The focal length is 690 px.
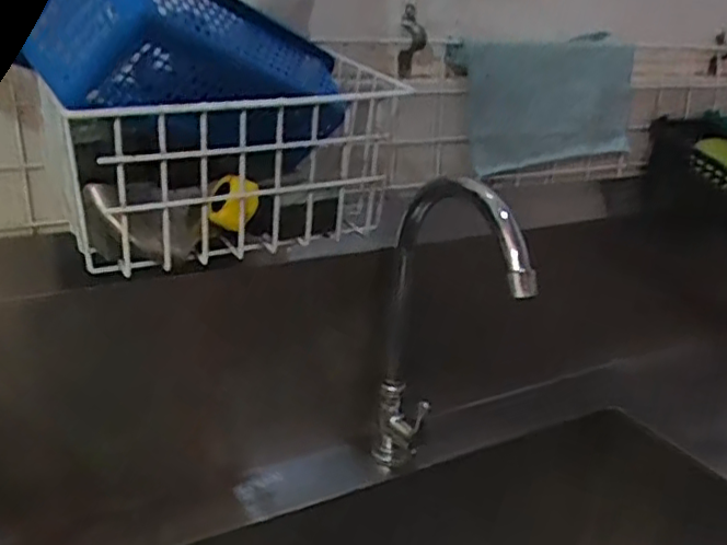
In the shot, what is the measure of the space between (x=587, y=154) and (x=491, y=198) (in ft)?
1.084

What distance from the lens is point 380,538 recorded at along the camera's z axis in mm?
705

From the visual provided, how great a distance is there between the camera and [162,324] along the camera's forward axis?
0.609m

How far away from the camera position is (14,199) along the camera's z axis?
1.632ft

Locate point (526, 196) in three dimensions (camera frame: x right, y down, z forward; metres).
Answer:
(0.176, -0.083, 0.745)

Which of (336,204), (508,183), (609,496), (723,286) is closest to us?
(336,204)

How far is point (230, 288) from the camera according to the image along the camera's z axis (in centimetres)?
60.8

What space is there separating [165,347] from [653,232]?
0.606 m

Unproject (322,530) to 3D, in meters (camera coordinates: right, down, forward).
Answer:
(-0.038, 0.237, 0.629)

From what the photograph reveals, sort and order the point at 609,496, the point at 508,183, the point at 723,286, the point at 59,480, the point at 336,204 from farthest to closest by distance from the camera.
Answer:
the point at 723,286 → the point at 609,496 → the point at 508,183 → the point at 59,480 → the point at 336,204

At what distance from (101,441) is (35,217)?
0.680 ft

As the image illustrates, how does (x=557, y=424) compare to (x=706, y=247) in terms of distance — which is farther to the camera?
(x=706, y=247)

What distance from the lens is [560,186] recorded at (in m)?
0.769

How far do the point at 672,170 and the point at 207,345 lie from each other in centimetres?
54.6

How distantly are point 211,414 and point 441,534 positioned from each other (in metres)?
0.323

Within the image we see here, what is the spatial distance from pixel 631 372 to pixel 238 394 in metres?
0.490

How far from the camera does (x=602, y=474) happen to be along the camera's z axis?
0.780 metres

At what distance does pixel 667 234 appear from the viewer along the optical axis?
0.878 metres

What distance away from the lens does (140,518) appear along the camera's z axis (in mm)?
586

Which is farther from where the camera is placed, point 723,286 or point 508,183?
point 723,286

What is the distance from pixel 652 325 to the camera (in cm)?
109.7

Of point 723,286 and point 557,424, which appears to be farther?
point 723,286

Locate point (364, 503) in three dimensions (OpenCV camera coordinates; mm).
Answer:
(1, 217, 643)
